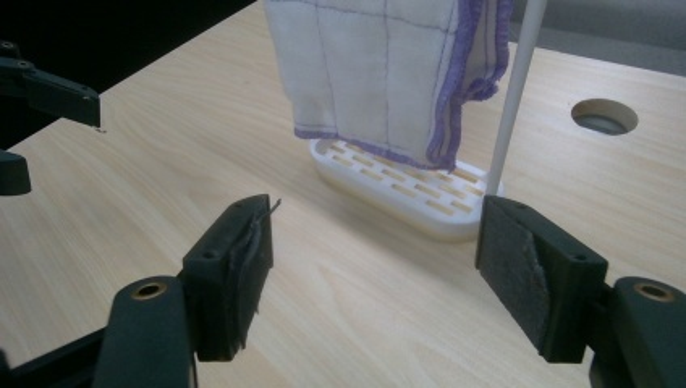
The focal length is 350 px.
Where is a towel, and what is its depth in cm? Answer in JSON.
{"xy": [387, 60], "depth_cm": 18.3}
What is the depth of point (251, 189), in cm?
32.2
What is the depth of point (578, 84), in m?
0.336
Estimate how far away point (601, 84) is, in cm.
33.0
